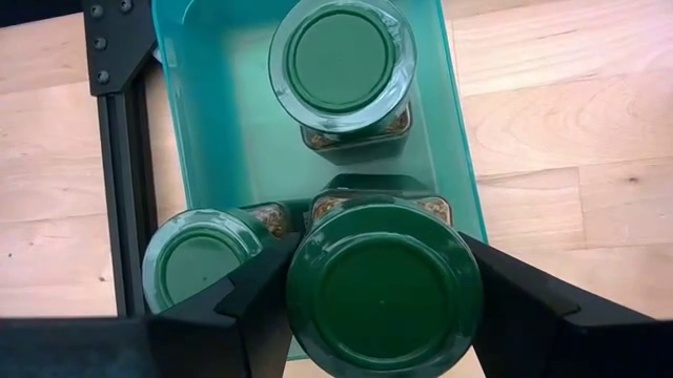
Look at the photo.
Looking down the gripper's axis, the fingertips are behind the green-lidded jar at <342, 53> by 0.9 cm.
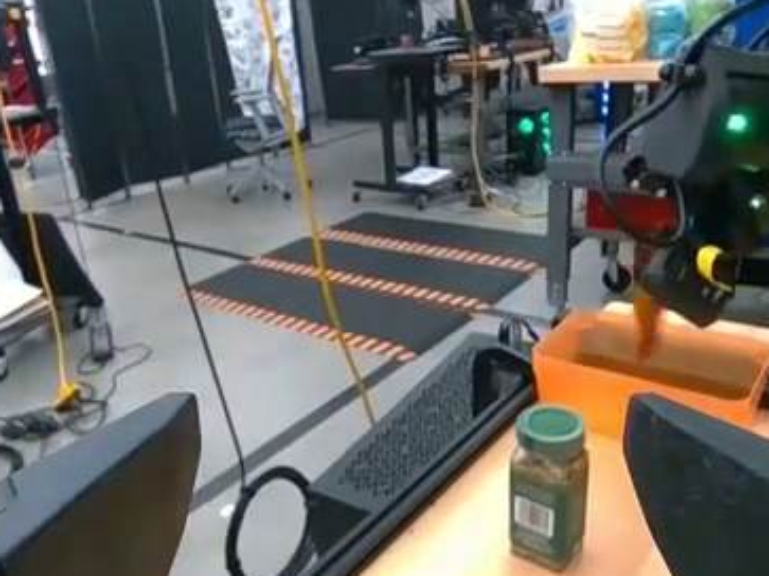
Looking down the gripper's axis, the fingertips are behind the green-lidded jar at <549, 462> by 29.1 cm.
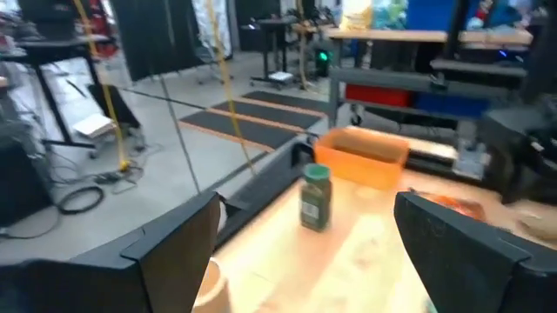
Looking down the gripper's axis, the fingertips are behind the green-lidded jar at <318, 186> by 30.6 cm.
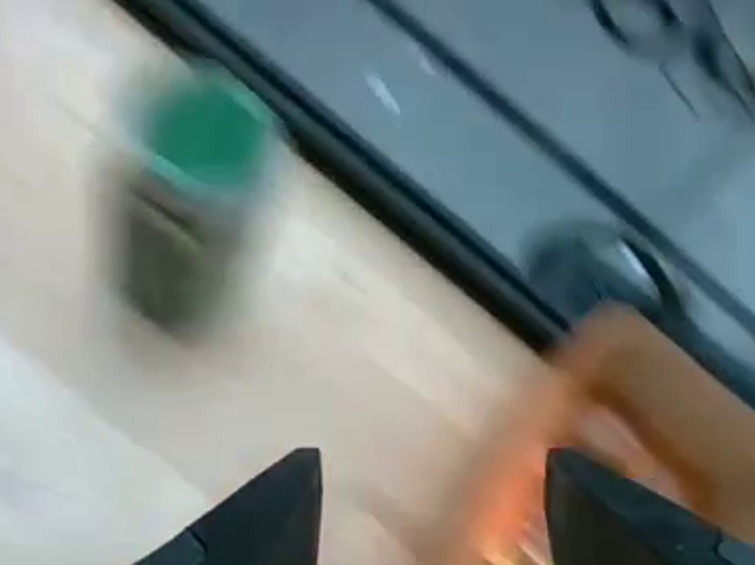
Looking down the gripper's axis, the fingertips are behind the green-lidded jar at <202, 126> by 10.7 cm.
